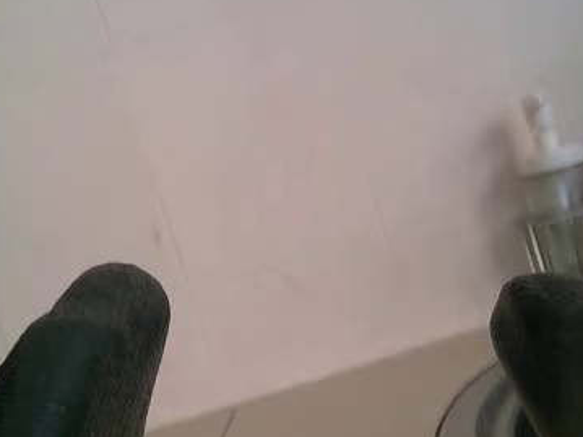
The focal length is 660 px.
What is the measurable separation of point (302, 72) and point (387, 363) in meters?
0.281

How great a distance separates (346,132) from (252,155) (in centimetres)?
9.2

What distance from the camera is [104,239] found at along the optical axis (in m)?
0.642

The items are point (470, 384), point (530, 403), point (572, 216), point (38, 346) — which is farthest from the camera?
point (572, 216)

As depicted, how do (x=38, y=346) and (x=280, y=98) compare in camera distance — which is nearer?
(x=38, y=346)

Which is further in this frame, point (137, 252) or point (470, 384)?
point (137, 252)

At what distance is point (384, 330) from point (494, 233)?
0.138 metres

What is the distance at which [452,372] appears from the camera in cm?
51.9

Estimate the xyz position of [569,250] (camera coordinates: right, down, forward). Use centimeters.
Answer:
(24.1, 2.8, 57.1)

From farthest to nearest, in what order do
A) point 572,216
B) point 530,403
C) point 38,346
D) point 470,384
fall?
point 572,216
point 470,384
point 530,403
point 38,346

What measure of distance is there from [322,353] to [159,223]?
19.9cm

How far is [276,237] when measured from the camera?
24.82 inches

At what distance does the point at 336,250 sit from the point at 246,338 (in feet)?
0.396

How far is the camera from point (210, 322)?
63.6cm

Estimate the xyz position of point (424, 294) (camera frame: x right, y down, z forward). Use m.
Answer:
(0.125, 0.072, 0.622)

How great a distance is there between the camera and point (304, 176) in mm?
628

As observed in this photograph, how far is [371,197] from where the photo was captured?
0.623 meters

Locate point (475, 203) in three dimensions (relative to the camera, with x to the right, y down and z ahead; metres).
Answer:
(0.171, -0.014, 0.617)

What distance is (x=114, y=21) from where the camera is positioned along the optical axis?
640mm

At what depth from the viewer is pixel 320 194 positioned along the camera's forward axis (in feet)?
2.056

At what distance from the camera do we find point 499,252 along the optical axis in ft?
2.022

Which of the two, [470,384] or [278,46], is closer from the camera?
[470,384]
